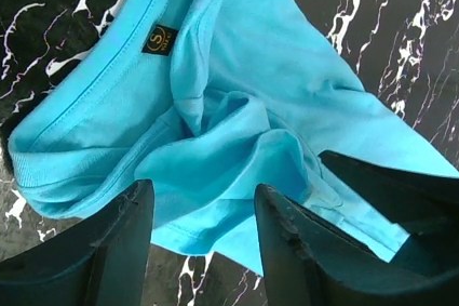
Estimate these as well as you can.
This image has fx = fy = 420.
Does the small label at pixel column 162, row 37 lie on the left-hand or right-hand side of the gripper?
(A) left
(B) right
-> (A)
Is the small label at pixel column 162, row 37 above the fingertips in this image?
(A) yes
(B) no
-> (A)
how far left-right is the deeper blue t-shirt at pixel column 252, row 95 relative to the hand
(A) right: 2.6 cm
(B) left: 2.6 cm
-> (A)
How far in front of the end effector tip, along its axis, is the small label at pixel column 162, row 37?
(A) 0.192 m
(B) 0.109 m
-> (B)
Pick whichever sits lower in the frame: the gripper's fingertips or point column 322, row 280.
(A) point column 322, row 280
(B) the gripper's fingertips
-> (A)
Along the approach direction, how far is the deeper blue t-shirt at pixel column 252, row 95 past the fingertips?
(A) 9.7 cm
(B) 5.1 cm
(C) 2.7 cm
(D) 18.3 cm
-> (A)
